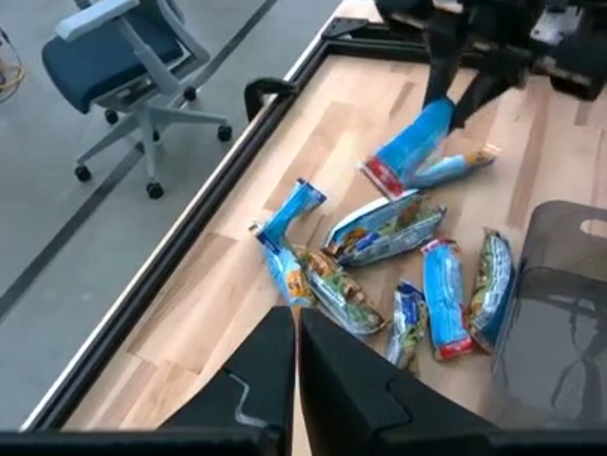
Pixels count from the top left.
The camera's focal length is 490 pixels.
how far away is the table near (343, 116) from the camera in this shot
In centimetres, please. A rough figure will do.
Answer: Maybe 69 centimetres.
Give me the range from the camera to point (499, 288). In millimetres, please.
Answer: 462 millimetres from the camera.
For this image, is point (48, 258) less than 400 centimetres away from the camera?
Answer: Yes
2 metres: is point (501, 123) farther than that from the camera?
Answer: No
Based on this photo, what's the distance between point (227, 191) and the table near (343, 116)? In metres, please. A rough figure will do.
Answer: Roughly 0.20 metres.
